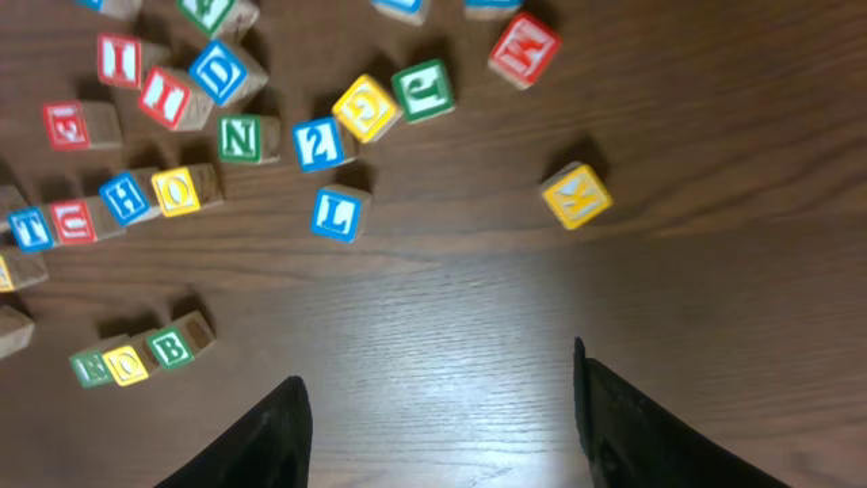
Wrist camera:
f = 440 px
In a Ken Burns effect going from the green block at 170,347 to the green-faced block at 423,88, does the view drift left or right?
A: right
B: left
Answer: A: right
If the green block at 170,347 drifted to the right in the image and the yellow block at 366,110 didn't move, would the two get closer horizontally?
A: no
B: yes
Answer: B: yes
